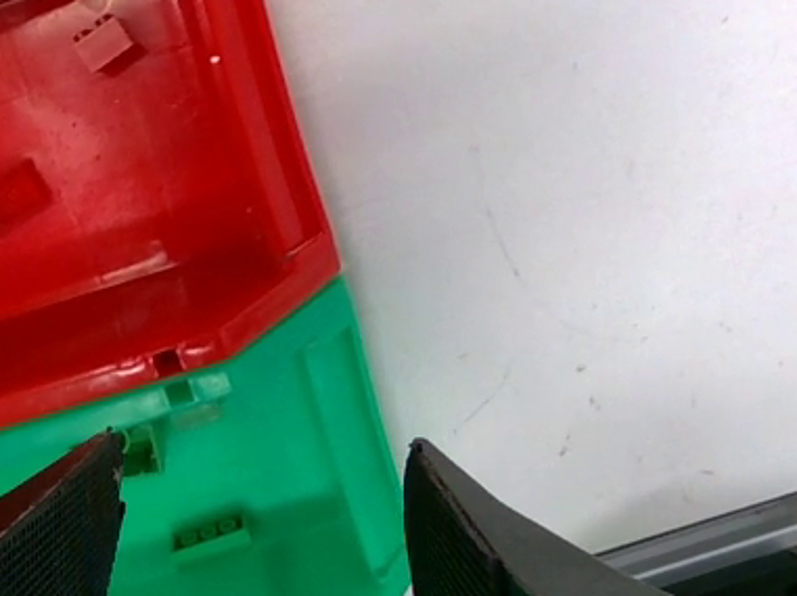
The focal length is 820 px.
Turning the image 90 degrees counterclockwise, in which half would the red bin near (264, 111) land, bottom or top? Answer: bottom
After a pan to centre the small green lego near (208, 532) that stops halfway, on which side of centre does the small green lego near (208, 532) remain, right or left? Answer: left
